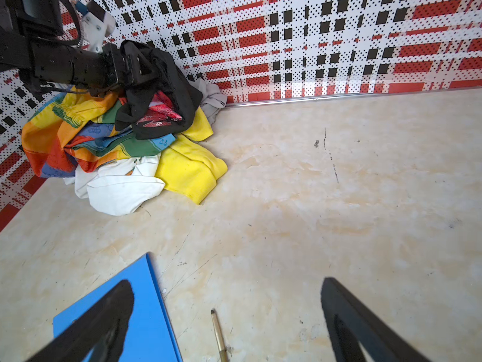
Which item is farther from the fingertips of the robot's gripper, the white cloth @ column 116, row 192 or the yellow cloth @ column 190, row 169?
=> the white cloth
Is the black garment @ column 170, row 82 to the left of the parallel jaws?
=> yes
Looking at the picture, is the black garment @ column 170, row 82 down or up from the white cloth @ column 116, row 192? Just say which.
=> up
Does a forward move of 90 centimeters take the gripper's fingertips past the black garment @ column 170, row 82?
=> yes
